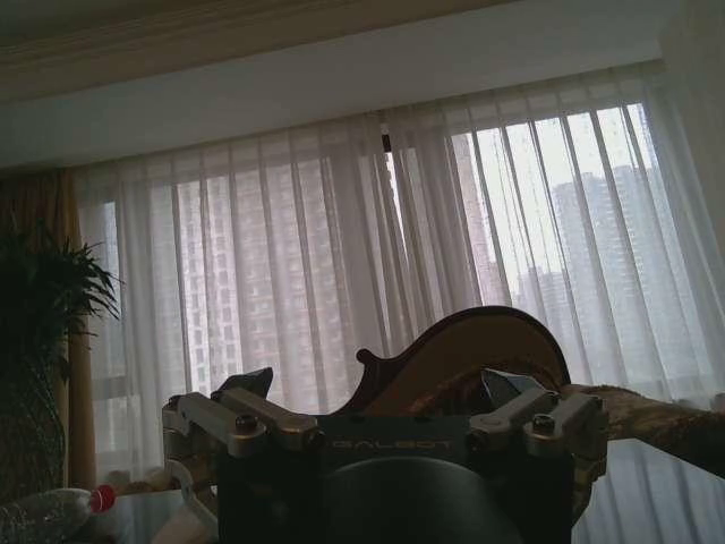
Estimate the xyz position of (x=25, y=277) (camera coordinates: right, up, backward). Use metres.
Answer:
(-1.358, -0.010, -1.798)

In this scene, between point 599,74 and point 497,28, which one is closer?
point 497,28

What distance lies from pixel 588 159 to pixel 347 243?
144.7cm

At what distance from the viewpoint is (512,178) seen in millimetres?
2534

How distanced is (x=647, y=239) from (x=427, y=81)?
1.46 m

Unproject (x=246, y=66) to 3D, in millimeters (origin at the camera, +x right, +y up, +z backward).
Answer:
(-473, 889, -1881)

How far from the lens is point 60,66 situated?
189.9cm

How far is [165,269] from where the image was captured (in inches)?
104.20

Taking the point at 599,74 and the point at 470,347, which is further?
the point at 599,74

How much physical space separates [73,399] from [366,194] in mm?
2027

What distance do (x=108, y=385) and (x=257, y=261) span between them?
1.14 m

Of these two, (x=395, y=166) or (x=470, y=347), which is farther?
(x=395, y=166)

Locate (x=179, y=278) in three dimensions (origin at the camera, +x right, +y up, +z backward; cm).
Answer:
(-105.5, -2.1, -262.6)

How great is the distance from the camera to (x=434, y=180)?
2.59 m

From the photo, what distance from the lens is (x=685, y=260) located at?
2.36 meters

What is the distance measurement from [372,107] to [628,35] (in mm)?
1259

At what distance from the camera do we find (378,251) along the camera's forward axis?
2.53 metres

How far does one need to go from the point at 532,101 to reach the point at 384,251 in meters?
1.25

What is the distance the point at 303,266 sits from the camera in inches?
100.67

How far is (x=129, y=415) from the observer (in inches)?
99.78

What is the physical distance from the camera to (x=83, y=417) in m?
2.46
